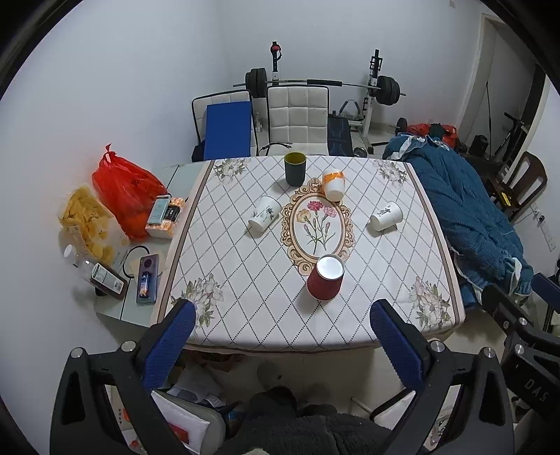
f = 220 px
viewer distance to the orange-and-white cup near (333,185) - 0.65m
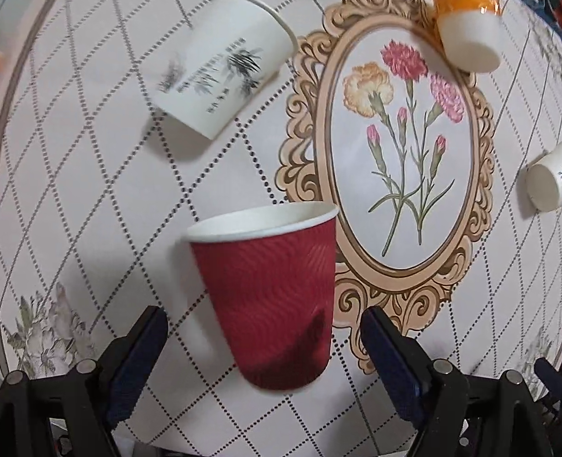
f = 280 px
viewer distance to the round table near (87,158) - 0.19m
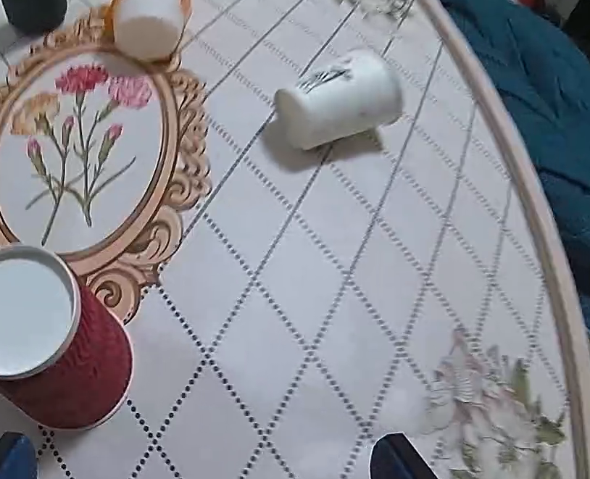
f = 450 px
viewer distance to the red ribbed paper cup near (59,358) - 0.16m
